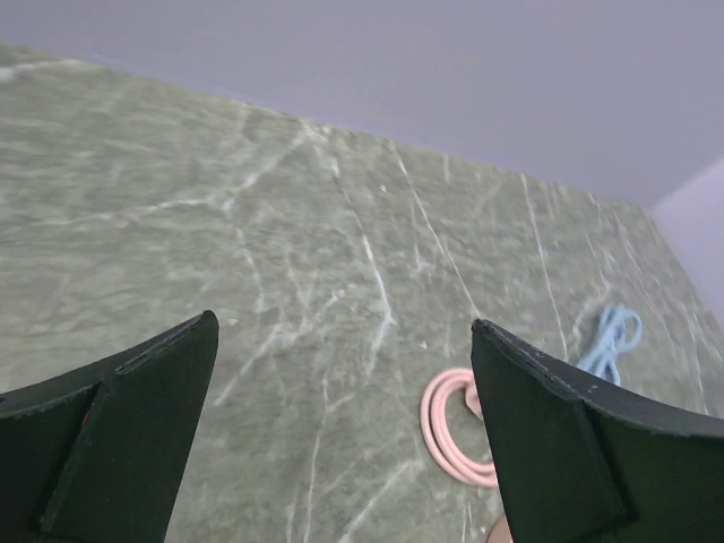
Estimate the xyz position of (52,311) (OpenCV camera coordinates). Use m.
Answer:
(-0.208, 0.025, 0.297)

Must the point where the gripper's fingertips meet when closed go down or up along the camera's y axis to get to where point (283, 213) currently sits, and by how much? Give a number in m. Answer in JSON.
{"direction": "up", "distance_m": 0.077}

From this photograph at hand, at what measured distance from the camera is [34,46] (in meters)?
0.408

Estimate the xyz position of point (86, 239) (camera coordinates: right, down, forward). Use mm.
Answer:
(-208, -27, 334)

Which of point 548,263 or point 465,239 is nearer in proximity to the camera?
point 465,239

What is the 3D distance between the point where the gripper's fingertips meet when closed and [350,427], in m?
0.221

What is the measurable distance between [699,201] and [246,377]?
0.852m

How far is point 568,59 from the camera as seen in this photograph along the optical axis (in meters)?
0.528

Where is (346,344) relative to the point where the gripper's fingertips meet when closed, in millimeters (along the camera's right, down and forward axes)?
(-6, 43, 235)

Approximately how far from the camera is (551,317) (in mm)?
531

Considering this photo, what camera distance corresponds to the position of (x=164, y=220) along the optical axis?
1.219ft

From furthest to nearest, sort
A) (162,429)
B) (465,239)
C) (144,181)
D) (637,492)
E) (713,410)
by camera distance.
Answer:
(713,410), (465,239), (144,181), (162,429), (637,492)

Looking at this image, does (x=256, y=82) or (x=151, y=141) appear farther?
(x=256, y=82)

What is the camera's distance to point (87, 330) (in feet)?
0.984

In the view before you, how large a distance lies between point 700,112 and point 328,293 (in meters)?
0.638

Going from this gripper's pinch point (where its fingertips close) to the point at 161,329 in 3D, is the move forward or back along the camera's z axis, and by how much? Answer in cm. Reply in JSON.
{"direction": "forward", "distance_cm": 17.3}

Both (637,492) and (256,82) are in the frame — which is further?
(256,82)

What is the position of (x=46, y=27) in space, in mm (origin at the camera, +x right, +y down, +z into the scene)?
(-286, -225, 400)

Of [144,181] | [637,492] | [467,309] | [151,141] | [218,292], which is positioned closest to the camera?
[637,492]

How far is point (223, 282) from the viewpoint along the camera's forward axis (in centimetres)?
36.5

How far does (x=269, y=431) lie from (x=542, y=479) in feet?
0.847

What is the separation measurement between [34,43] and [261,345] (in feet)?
1.169

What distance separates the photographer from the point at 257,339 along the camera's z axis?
35.1 cm

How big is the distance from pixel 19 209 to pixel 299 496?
290 millimetres

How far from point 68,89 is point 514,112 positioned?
0.508m

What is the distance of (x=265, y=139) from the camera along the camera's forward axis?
47.7cm

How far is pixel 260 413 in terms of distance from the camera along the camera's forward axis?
0.321 meters
